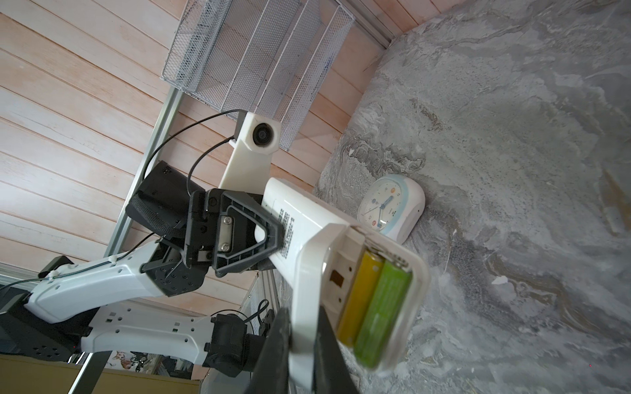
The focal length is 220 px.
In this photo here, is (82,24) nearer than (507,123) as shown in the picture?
No

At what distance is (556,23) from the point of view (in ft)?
0.822

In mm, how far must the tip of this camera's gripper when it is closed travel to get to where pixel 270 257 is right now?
71

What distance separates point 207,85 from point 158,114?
0.149 meters

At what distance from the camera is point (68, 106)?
52.8cm

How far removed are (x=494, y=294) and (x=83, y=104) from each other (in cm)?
82.8

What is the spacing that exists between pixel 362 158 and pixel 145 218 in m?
0.408

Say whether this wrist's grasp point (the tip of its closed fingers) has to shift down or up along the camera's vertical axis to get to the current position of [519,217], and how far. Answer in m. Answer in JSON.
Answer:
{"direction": "up", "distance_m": 0.028}

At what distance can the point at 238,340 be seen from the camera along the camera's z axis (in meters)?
0.431

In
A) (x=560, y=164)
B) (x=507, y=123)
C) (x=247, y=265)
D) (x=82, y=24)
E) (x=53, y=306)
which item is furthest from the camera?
(x=82, y=24)

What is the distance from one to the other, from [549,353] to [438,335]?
82mm

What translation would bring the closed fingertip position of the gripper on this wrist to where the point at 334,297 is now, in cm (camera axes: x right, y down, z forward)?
(1.6, -0.6, 0.4)

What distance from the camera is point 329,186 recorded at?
22.73 inches

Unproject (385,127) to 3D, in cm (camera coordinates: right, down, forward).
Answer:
(17.8, -12.7, 45.9)

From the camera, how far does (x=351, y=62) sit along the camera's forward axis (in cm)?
65.5

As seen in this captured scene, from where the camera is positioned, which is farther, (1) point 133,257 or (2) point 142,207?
(1) point 133,257

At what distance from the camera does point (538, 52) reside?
0.254 m

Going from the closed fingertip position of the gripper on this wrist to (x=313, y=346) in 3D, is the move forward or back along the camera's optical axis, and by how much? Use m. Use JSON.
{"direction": "back", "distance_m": 0.022}

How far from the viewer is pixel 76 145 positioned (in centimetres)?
55.1

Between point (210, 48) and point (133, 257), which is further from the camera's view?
point (210, 48)

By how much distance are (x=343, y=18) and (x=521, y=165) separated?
45.5 cm

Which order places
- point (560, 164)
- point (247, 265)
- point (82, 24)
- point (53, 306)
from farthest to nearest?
1. point (82, 24)
2. point (53, 306)
3. point (560, 164)
4. point (247, 265)

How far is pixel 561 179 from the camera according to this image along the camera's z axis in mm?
195

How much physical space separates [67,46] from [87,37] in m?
0.048

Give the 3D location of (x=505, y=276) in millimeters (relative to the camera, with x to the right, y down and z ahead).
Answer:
(188, 72, 202)

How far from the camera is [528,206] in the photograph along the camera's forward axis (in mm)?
208

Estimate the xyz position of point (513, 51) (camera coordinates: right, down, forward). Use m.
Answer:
(0.273, -0.169, 0.281)
